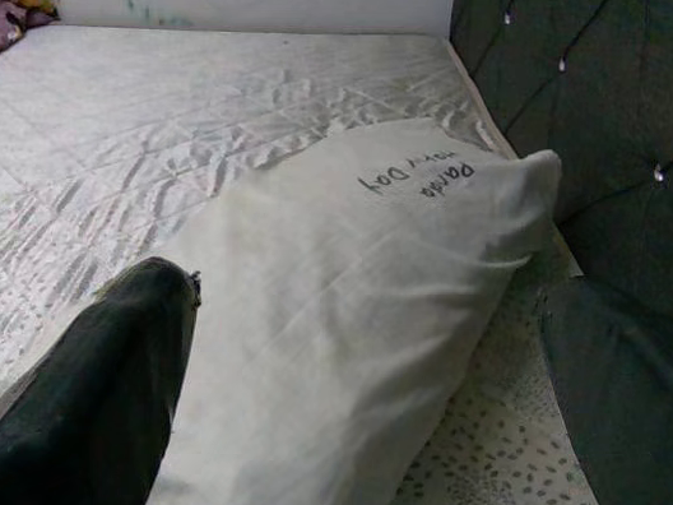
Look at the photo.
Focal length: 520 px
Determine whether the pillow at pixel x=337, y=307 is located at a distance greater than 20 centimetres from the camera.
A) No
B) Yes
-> B)
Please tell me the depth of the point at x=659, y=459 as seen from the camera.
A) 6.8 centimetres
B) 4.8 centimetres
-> A)
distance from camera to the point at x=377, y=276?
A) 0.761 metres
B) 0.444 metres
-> B)
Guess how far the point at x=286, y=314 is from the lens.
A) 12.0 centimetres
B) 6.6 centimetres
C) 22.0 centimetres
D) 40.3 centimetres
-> D)
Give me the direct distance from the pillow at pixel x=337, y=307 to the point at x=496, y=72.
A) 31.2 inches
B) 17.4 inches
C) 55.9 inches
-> A)
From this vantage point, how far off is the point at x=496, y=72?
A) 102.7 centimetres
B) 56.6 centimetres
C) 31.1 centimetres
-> A)
